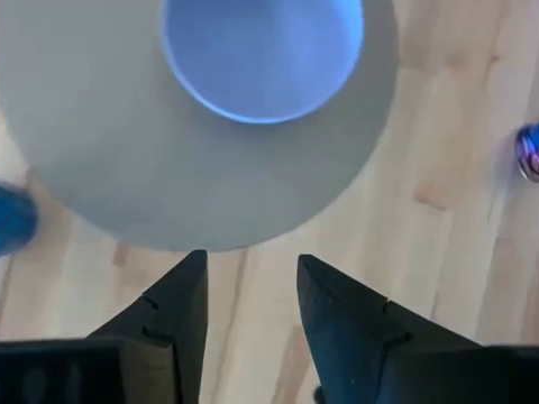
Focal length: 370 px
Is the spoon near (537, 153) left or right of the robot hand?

Right

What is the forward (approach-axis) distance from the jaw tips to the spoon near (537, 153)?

Around 22.9 centimetres

